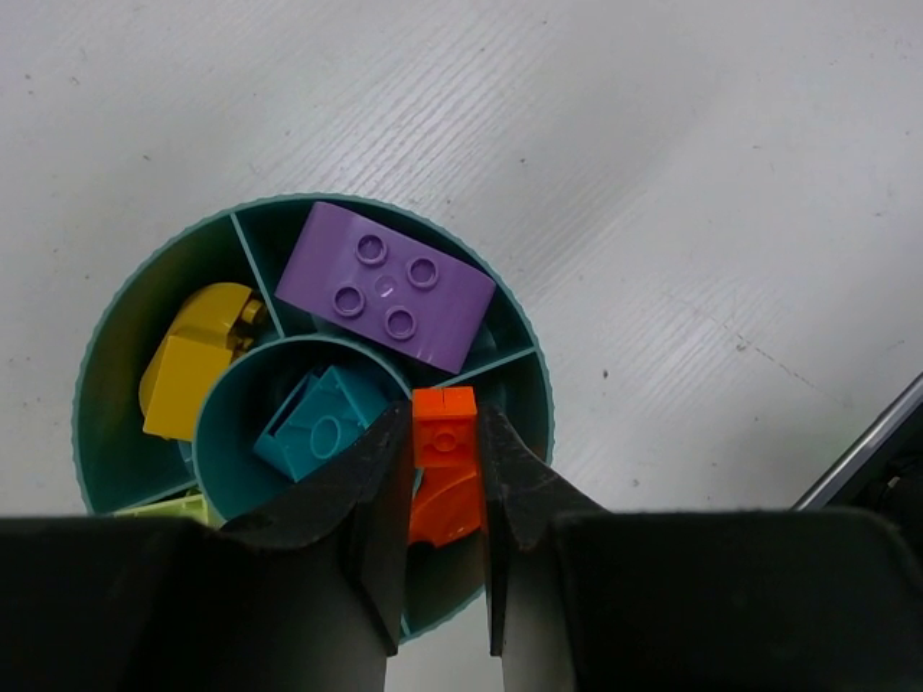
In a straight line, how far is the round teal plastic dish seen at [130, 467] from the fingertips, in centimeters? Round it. Around 12cm to the round teal plastic dish seen at [130, 467].
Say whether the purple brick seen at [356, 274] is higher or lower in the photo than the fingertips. The purple brick seen at [356, 274] is higher in the photo.
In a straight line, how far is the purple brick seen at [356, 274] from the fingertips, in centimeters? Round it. Around 5cm to the purple brick seen at [356, 274].
